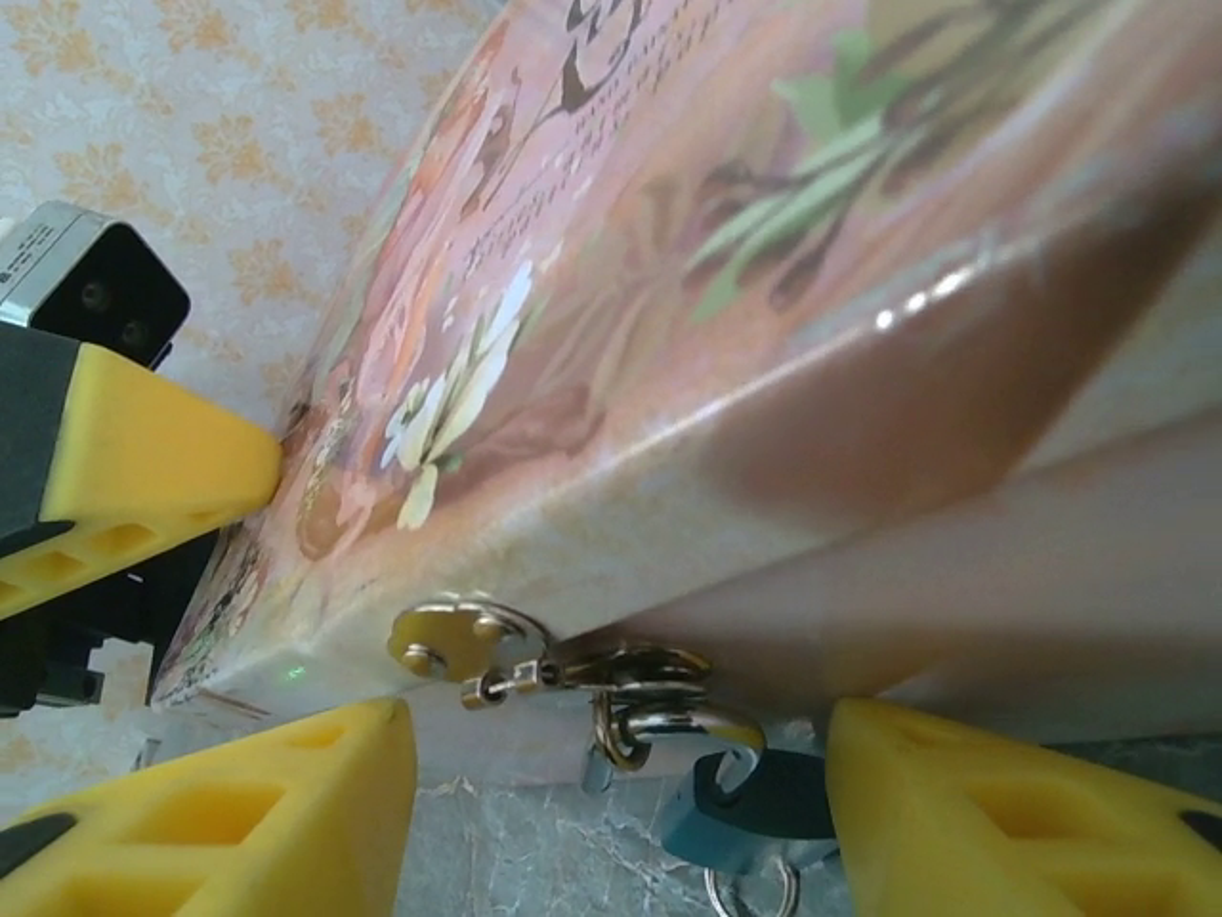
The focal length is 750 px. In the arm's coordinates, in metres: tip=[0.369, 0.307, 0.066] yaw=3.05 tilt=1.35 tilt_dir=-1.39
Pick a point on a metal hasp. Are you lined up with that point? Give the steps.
Metal hasp: pixel (449, 640)
Spot straight below the gripper: (621, 733)
Gap right in the image ≈ 0.008 m (as if seen from straight overhead; perspective puts the point's pixel left of the landing spot)
Gap up in the image ≈ -0.001 m
Image right, in the arm's axes = (cos(yaw), sin(yaw)) = (cos(3.05), sin(3.05)) = (-0.996, 0.091)
Image up, in the arm's axes = (-sin(yaw), cos(yaw)) = (-0.091, -0.996)
Move = gap right × image right + gap up × image up = 0.008 × (-0.996, 0.091) + (-0.001) × (-0.091, -0.996) = (-0.008, 0.002) m
Target = tip + move = (0.369, 0.307) + (-0.008, 0.002) = (0.361, 0.309) m
Distance to move = √((-0.008)² + 0.002²) = 0.008 m
Lined up (within 0.02 m)? 0.008 < 0.02, so yes
